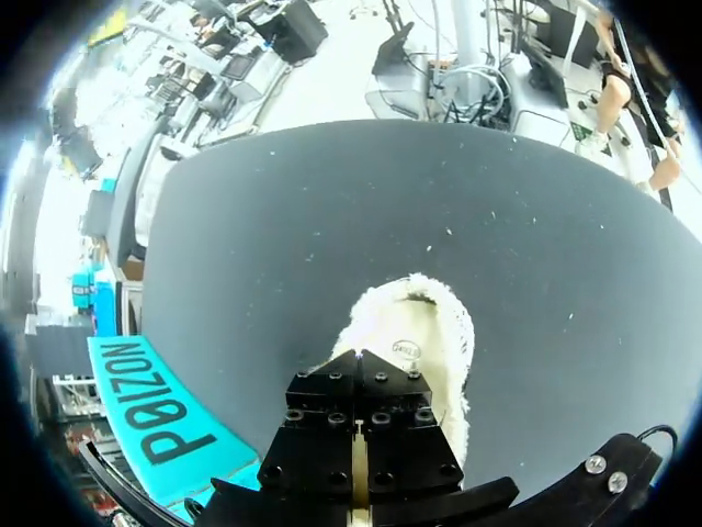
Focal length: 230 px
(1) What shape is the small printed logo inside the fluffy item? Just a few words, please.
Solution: An oval.
(2) What depth would a depth sensor at the camera report for pixel (289,123) in metres?
Solution: about 1.198 meters
(3) I want to know how far pixel (172,320) is from the shoe at (425,318). Use metres.
Solution: about 0.361 meters
(4) Is the shoe at (425,318) nearer the camera than the table at (328,208), or is it the reverse?
Solution: the shoe
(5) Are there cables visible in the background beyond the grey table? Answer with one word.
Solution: Yes
(6) Tell me which of pixel (241,134) and pixel (165,239) sits nearer to the lens.
Solution: pixel (165,239)
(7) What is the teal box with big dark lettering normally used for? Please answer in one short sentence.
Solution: It is normally used for packing and holding goods.
